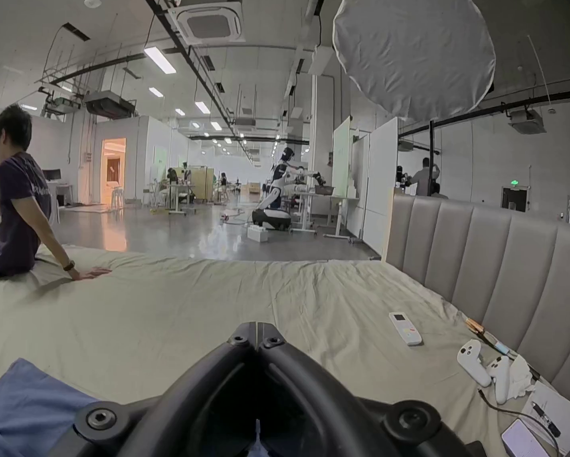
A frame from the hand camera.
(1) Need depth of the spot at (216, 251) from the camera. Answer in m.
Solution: The distance from the camera to the spot at (216, 251) is 2.76 meters.
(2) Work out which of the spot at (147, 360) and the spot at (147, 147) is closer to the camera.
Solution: Of the spot at (147, 147) and the spot at (147, 360), the one nearer the lens is the spot at (147, 360).
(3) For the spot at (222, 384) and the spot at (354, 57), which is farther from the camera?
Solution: For the spot at (222, 384) versus the spot at (354, 57), the deeper object is the spot at (354, 57).
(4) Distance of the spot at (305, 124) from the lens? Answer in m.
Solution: The z-distance from the camera to the spot at (305, 124) is 7.21 meters.
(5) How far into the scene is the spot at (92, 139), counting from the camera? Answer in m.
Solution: The spot at (92, 139) lies at roughly 5.33 meters from the camera.
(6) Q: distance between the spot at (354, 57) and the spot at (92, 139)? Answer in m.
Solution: The Euclidean distance from the spot at (354, 57) to the spot at (92, 139) measures 8.36 meters.
